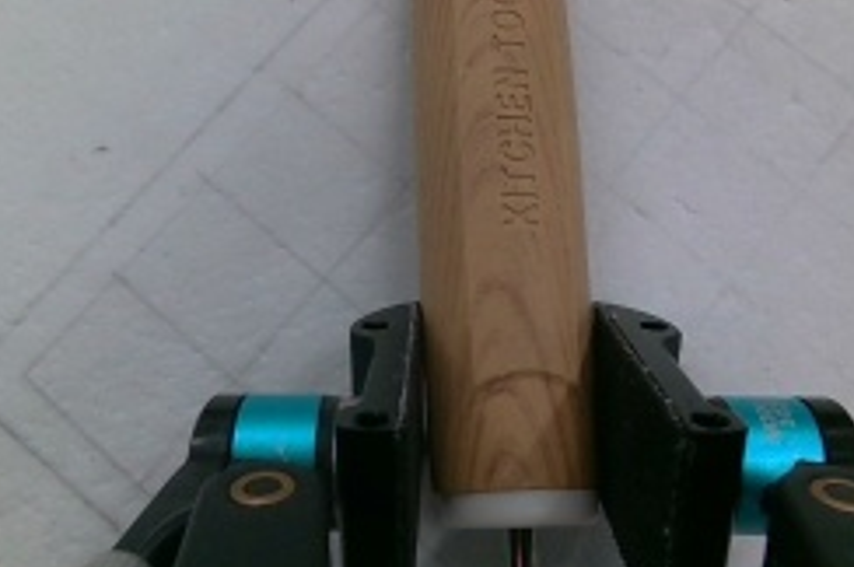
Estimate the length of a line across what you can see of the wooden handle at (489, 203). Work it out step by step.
True span ≈ 1.8 cm
Endpoints: (422, 205), (580, 201)
Span in the image = √((580 − 422)² + (205 − 201)²) = 158 px
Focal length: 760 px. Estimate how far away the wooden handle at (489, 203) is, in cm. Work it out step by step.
Depth = focal length × true span ÷ span in the image = 760 × 1.8 ÷ 158 = 8.7 cm
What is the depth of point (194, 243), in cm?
11.1
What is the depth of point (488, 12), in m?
0.09
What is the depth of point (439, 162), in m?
0.09
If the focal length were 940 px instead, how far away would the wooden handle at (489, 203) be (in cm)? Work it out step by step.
Depth = focal length × true span ÷ span in the image = 940 × 1.8 ÷ 158 = 10.7 cm
